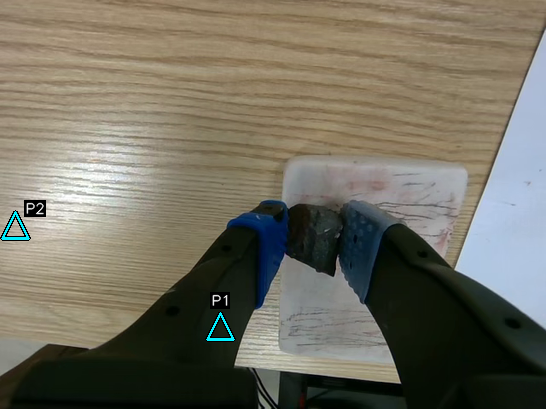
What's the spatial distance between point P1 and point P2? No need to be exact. 0.12 meters
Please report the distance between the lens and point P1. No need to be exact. 0.09 meters
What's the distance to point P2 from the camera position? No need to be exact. 0.15 meters
